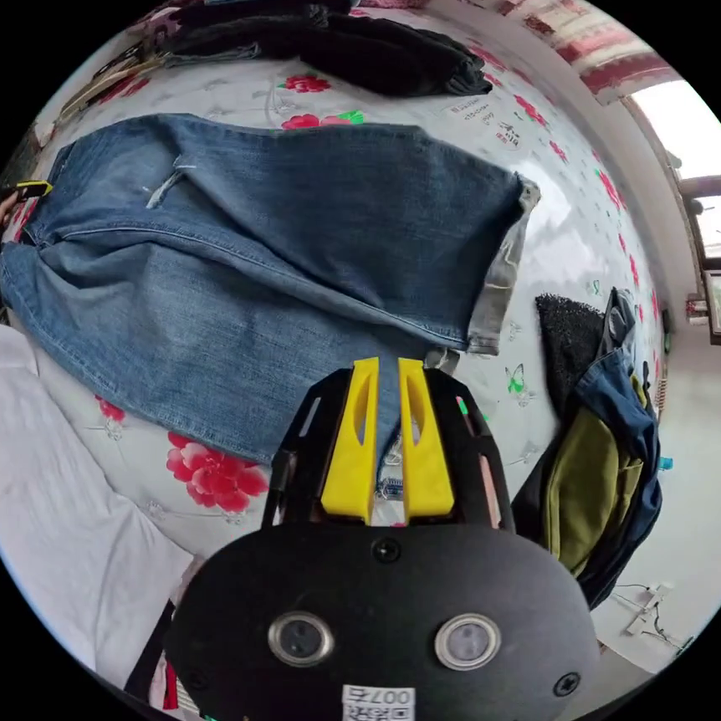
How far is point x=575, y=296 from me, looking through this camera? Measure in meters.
0.363

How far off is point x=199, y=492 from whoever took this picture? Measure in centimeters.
23.0

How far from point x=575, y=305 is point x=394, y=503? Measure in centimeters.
52.0

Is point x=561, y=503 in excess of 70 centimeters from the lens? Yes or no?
No

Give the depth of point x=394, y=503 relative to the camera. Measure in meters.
0.279

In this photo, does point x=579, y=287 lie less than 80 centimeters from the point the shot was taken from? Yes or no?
Yes

